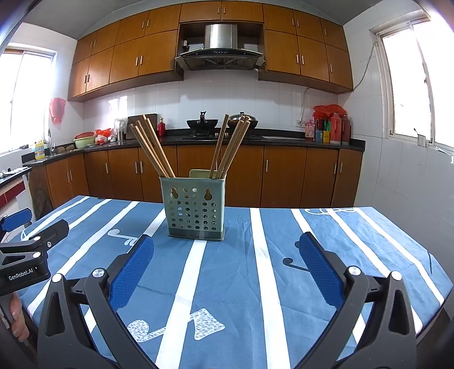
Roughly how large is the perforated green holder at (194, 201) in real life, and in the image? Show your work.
Physical span ≈ 15.6 cm
Opposite edges: (192, 169), (192, 238)
Span in the image = 238 − 169 = 69 px
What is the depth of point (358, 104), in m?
1.419
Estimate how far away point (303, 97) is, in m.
1.830
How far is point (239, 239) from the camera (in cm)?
38.1
